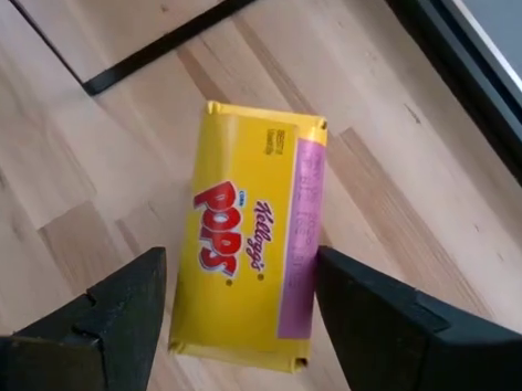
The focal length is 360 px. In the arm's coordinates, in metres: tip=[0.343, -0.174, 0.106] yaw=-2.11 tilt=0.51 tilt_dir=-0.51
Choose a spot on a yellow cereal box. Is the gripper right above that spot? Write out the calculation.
Yellow cereal box: pixel (243, 302)
Spot straight below the gripper: (245, 260)
Error right in the picture ≈ -0.001 m
Error up in the picture ≈ -0.011 m
Picture right, in the arm's axes = (cos(yaw), sin(yaw)) = (cos(-2.11), sin(-2.11)) = (-0.513, -0.858)
Picture up, in the arm's axes = (-sin(yaw), cos(yaw)) = (0.858, -0.513)
Move = error right · picture right + error up · picture up = -0.001 · (-0.513, -0.858) + (-0.011) · (0.858, -0.513) = (-0.009, 0.007) m
New position = tip + move = (0.343, -0.174) + (-0.009, 0.007) = (0.334, -0.167) m
Distance to move = √((-0.009)² + 0.007²) = 0.011 m
Lined up (within 0.02 m)? 0.011 < 0.02, so yes
